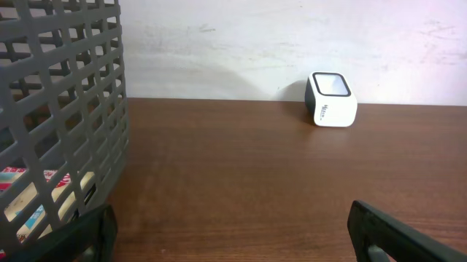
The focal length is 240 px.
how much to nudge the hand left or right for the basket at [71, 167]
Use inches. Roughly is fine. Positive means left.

+6

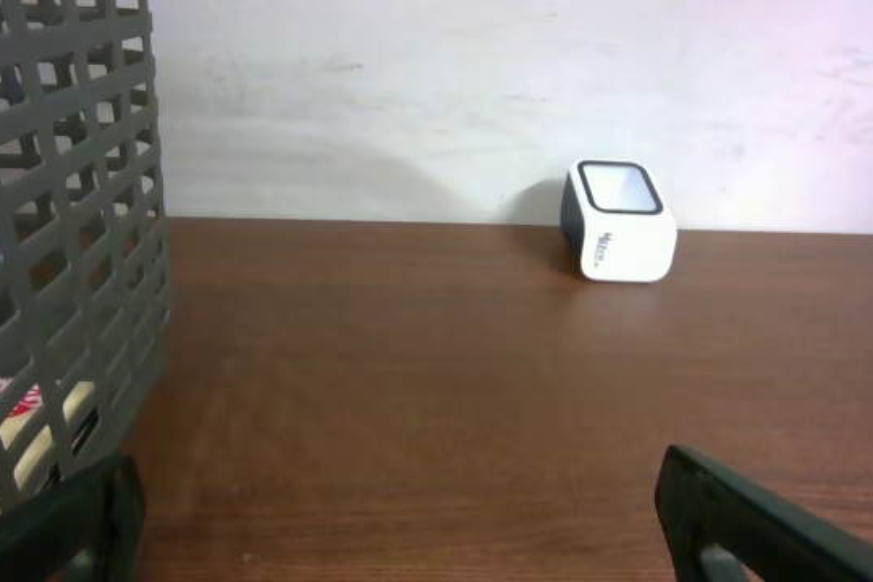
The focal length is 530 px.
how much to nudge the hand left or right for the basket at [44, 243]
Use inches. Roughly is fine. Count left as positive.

+5

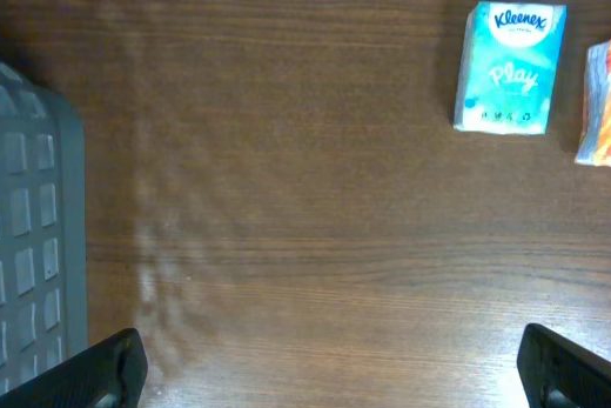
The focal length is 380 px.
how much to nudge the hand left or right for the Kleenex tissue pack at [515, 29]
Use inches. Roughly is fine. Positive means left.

-4

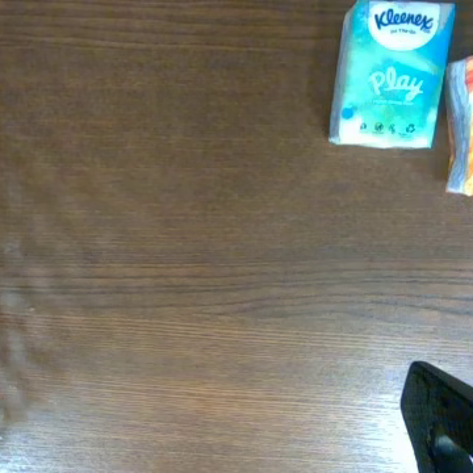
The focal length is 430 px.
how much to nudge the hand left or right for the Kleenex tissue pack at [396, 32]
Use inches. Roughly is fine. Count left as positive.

-4

